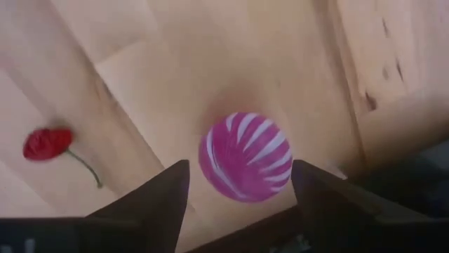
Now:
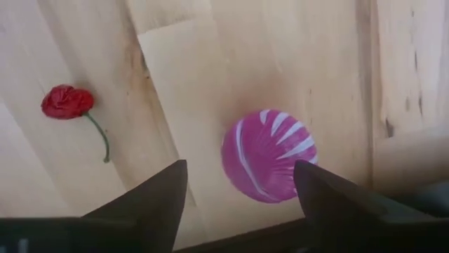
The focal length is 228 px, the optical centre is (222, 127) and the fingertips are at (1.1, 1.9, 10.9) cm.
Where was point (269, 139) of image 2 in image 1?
[236, 146]
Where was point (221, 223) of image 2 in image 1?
[221, 222]
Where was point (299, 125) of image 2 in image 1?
[267, 124]
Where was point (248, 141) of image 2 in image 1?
[218, 151]
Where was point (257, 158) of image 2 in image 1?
[230, 166]
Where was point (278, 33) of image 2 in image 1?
[231, 33]
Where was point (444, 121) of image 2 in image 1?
[432, 79]
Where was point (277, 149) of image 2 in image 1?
[245, 154]
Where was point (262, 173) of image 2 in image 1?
[237, 179]
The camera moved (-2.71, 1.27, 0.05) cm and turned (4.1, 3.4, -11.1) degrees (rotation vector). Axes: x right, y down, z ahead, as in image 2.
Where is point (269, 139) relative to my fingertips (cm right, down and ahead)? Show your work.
Same point in image 1: (236, 146)
Lens distortion: small
Corrected for the turn = (236, 146) rotated by (-4.1, -3.4, 11.1) degrees = (217, 163)
Shift in x = 217 − 269 = -52 px
Pixels from centre = 217 − 222 = -5 px
Depth = (focal length × move right − pixels from centre × move ahead) / shift = (228 × (-2.71) − (-5) × 0.05) / (-52) = (-617.88 − (-0.25)) / (-52) = -617.63 / (-52) = 11.9 cm
Right of the camera = (x − centre x) × depth / focal length = (269 − 222) × 11.9 / 228 = 2.5 cm
Down from the camera = (y − centre y) × depth / focal length = (139 − 127) × 11.9 / 228 = 0.6 cm
From the fingertips = (right, down, depth) − fingertips = (2.5, 0.6, 11.9) − (1.1, 1.9, 10.9) = (1.4, -1.3, 1.0) cm
Between the fingers? maybe
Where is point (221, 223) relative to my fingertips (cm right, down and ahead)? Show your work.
Same point in image 1: (221, 222)
Lens distortion: small
Corrected for the turn = (221, 222) rotated by (-4.1, -3.4, 11.1) degrees = (187, 239)
Shift in x = 187 − 221 = -34 px
Pixels from centre = 187 − 222 = -35 px
Depth = (focal length × move right − pixels from centre × move ahead) / shift = (228 × (-2.71) − (-35) × 0.05) / (-34) = (-617.88 − (-1.75)) / (-34) = -616.13 / (-34) = 18.1 cm
Right of the camera = (x − centre x) × depth / focal length = (221 − 222) × 18.1 / 228 = -0.1 cm
Down from the camera = (y − centre y) × depth / focal length = (223 − 127) × 18.1 / 228 = 7.6 cm
From the fingertips = (right, down, depth) − fingertips = (-0.1, 7.6, 18.1) − (1.1, 1.9, 10.9) = (-1.2, 5.7, 7.2) cm
Between the fingers? no
